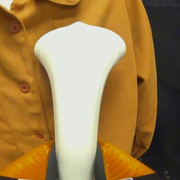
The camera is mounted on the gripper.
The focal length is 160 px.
<question>What's the z-distance of the spot at pixel [173, 33] from the camera?</question>
<answer>60.9cm</answer>
<question>What's the z-distance of the spot at pixel [33, 144] from the camera?</question>
<answer>26.7cm</answer>
<question>What's the z-distance of the spot at pixel [26, 67] from the camera?</question>
<answer>21.7cm</answer>
<question>What's the z-distance of the spot at pixel [15, 149] from the camera?</question>
<answer>26.9cm</answer>
<question>What's the z-distance of the spot at pixel [151, 95] from the camera?</question>
<answer>28.4cm</answer>
